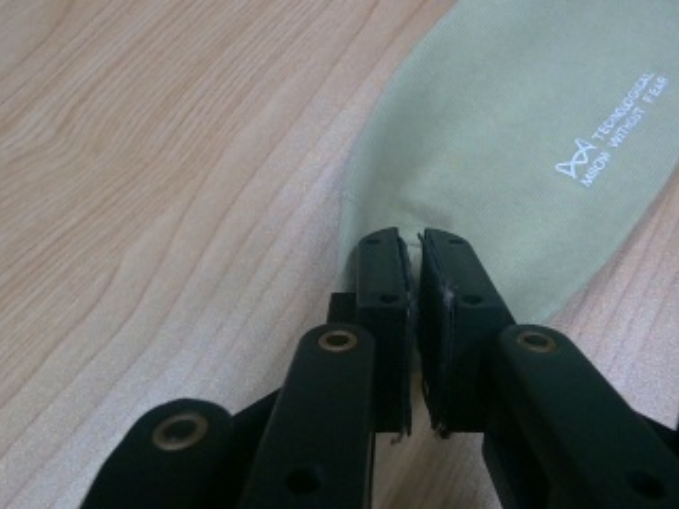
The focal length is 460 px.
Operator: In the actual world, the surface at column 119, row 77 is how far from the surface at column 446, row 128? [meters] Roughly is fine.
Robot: 0.11 meters
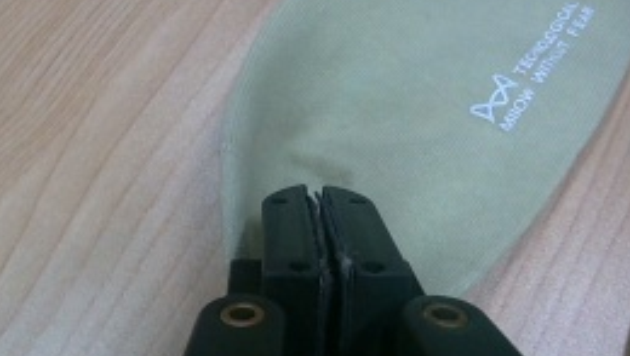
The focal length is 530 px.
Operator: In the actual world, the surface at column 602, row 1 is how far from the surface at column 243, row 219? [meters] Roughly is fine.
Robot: 0.11 meters
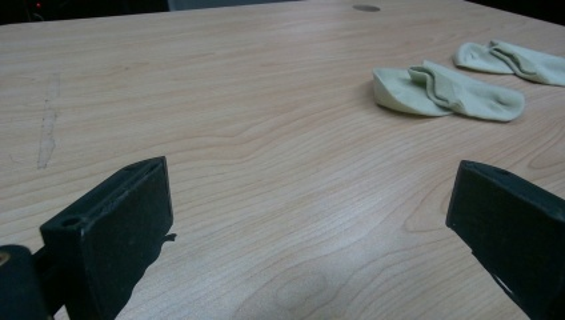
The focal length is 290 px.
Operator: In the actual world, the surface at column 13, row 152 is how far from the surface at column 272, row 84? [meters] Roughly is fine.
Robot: 0.20 meters
